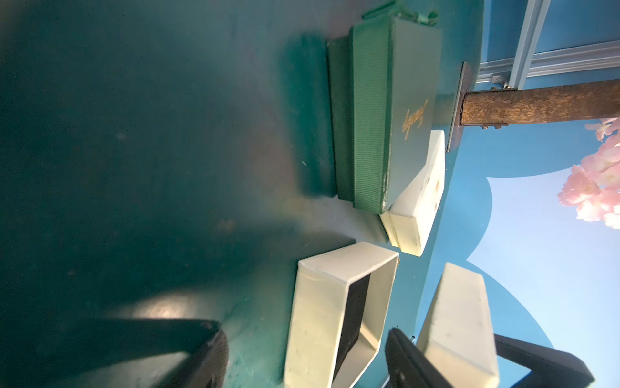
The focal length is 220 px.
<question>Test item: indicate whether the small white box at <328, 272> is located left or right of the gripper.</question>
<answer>The small white box at <328, 272>? right.</answer>
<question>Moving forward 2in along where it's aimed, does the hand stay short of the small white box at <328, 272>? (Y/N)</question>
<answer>N</answer>
